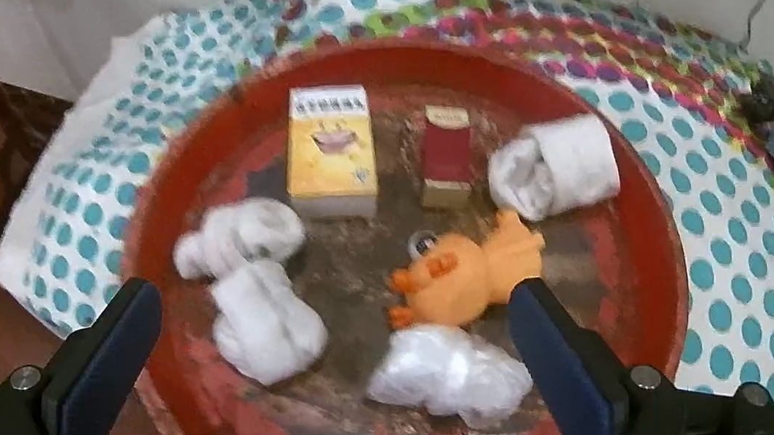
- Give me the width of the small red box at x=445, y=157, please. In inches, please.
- Just about 1.3 inches.
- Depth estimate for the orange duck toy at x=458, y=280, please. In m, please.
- Maybe 0.200 meters.
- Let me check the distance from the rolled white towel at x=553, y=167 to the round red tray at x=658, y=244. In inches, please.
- My estimate is 3.5 inches.
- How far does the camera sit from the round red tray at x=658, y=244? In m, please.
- It's about 0.221 meters away.
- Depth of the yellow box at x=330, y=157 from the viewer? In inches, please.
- About 10.7 inches.
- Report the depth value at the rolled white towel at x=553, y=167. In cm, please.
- About 24.2 centimeters from the camera.
